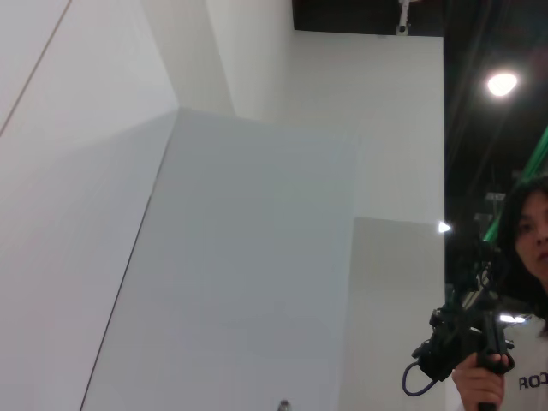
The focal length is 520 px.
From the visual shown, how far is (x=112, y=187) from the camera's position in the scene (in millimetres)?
836

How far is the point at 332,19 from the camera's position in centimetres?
259.4

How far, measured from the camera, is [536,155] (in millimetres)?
3373

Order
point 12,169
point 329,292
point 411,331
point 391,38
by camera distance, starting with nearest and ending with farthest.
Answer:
1. point 12,169
2. point 329,292
3. point 411,331
4. point 391,38

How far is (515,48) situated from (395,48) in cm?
160.3

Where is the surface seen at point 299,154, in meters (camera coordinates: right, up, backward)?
(0.063, 0.109, -1.055)

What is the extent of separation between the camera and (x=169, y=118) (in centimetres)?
104.5

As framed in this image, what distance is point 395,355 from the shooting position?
1.797 meters

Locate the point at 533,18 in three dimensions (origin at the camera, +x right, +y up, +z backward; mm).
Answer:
(1735, 1243, -3437)

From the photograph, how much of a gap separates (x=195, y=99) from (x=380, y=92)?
127.2 cm

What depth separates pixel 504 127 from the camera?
414.0cm

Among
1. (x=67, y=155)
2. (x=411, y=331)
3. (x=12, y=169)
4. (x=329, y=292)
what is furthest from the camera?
(x=411, y=331)

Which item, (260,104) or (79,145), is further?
(260,104)

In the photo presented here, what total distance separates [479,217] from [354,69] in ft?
10.173

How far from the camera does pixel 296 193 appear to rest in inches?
39.57

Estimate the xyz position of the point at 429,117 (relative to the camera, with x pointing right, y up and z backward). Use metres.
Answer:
(0.693, 0.390, -2.258)

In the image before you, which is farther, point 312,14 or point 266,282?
point 312,14

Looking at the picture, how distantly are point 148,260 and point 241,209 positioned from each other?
0.193 meters

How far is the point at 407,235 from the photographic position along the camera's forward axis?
1999 millimetres

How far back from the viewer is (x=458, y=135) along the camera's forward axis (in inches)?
169.81

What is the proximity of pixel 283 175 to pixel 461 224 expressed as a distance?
14.569 feet

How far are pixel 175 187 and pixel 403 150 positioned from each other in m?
1.418

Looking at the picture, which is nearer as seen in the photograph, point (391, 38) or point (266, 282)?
point (266, 282)
